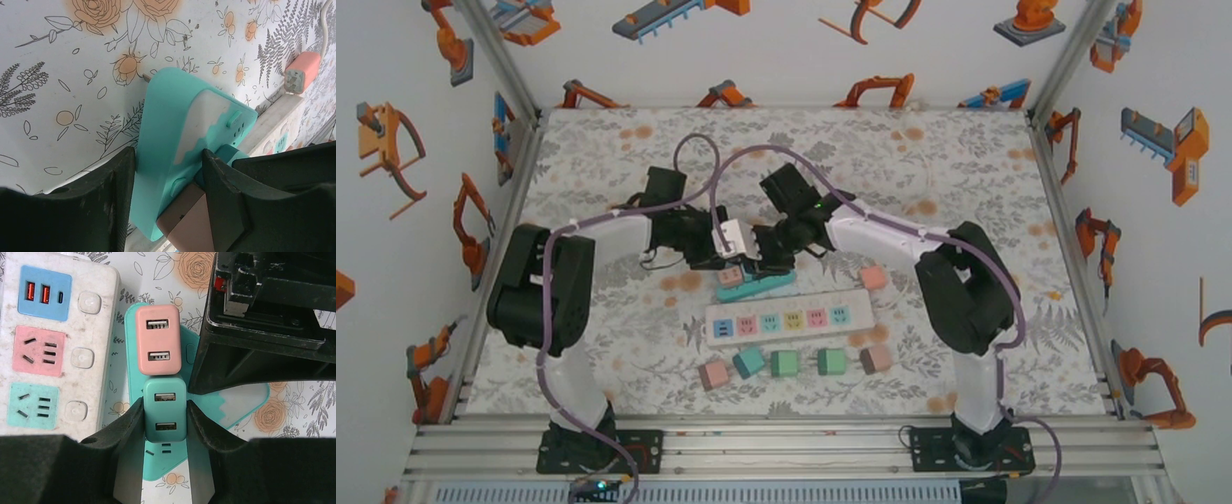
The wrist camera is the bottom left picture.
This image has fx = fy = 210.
The estimated length of the pink plug at 157,339 is 39 mm.
Edge to edge, the pink plug at 157,339 spans 25 mm.
Edge to edge, the teal plug at 165,422 spans 24 mm.
The span of the teal plug at 165,422 along its longest direction is 41 mm.
